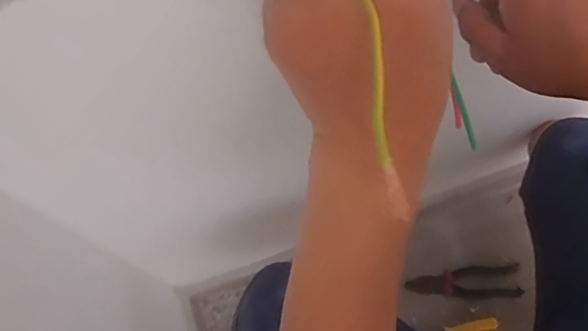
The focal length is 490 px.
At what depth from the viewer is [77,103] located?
1.365 feet

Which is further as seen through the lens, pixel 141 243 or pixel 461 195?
pixel 461 195

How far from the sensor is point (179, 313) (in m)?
0.76

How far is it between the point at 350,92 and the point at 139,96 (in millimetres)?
289

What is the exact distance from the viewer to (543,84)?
11.85 inches

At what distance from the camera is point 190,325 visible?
0.77m

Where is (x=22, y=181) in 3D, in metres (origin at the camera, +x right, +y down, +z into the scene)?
(-0.208, 0.012, 0.398)

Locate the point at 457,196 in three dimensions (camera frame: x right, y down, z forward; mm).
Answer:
(285, 54, 837)

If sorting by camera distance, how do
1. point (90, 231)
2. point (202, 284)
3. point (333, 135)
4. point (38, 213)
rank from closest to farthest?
point (333, 135), point (38, 213), point (90, 231), point (202, 284)

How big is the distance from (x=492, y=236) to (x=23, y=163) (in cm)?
73.2

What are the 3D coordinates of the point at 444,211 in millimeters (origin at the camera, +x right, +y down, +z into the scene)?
(272, 83, 869)

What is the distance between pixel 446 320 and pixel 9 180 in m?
0.69

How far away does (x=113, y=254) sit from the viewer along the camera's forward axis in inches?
22.81

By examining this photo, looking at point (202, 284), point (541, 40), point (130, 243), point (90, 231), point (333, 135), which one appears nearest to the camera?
point (333, 135)

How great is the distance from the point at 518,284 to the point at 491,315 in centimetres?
7.5

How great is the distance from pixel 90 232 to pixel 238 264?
302 millimetres

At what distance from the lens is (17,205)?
39.8 centimetres

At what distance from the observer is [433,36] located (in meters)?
0.20

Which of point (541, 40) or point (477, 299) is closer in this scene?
point (541, 40)

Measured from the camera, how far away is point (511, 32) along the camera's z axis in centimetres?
29.5

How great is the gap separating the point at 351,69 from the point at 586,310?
492 mm

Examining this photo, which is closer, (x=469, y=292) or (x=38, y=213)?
(x=38, y=213)

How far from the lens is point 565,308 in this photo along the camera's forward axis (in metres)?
0.55
